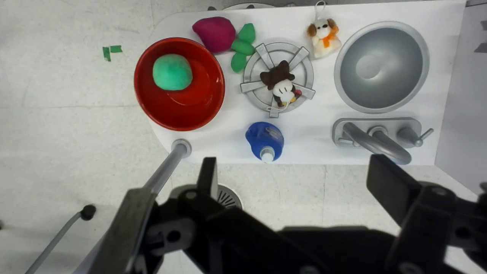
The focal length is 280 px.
Q1. Give me the width of the red bowl, please. Roughly is fine.
A1. ~6 in.

Q2. How far is the blue bottle at (264, 137) located from the red bowl at (205, 102)? Roughly is fine.
A2. ~5 in.

Q3. How far does the red bowl lie from the point of view of this shot? Roughly is fine.
A3. ~21 in.

